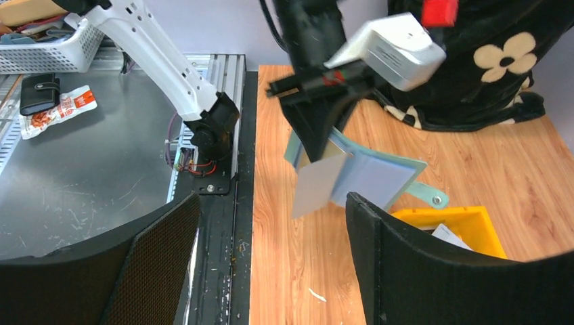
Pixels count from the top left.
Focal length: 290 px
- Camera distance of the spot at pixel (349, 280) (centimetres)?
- It's about 48.9 centimetres away.
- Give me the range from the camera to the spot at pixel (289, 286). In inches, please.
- Maybe 19.0 inches.
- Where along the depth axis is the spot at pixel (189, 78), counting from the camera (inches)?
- It's 17.7 inches away.
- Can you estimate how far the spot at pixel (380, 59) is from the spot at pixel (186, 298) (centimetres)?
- Straight line: 45.3 centimetres.
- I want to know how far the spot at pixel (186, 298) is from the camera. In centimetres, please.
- 46.7 centimetres from the camera.
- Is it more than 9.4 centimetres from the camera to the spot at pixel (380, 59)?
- Yes.
